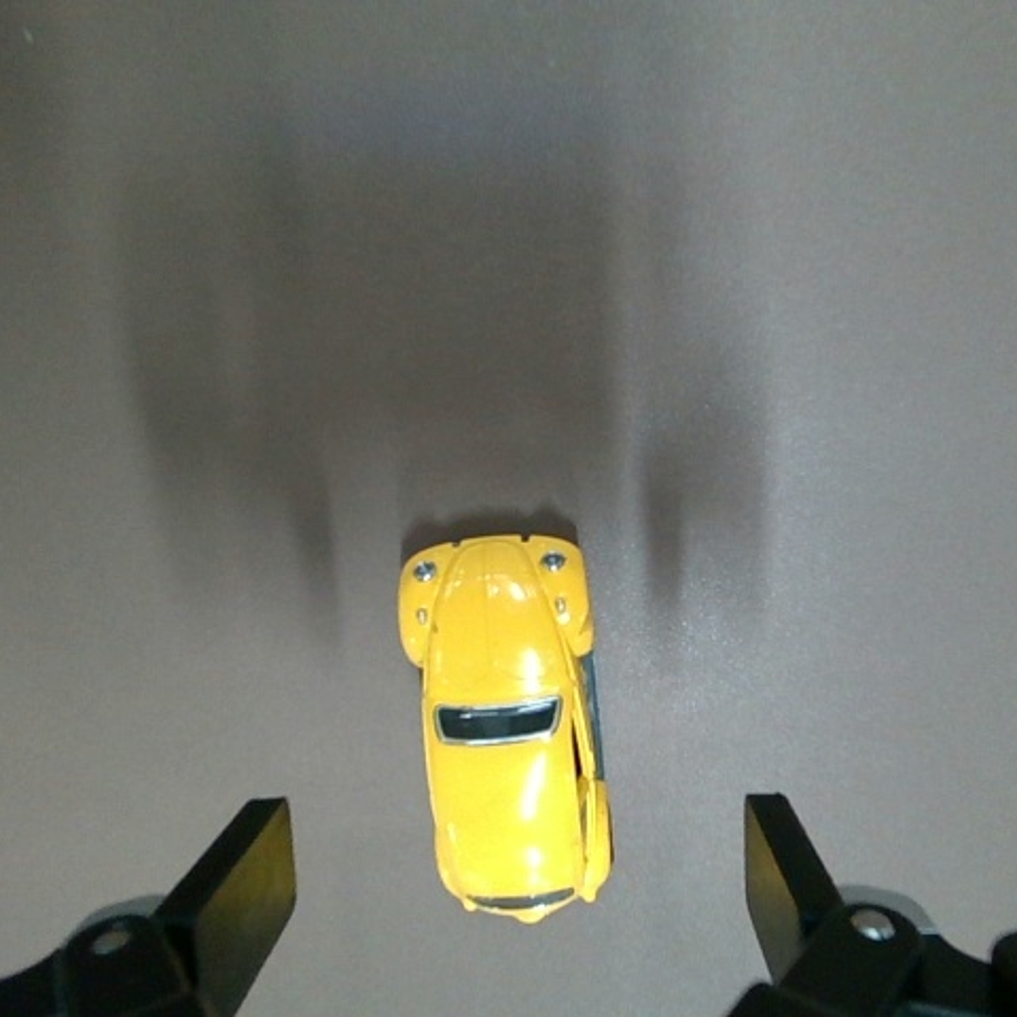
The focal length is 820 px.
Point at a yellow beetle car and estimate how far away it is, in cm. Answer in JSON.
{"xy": [496, 619], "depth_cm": 17.9}
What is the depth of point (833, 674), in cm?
22.0
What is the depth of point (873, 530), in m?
0.210
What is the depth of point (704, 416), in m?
0.204
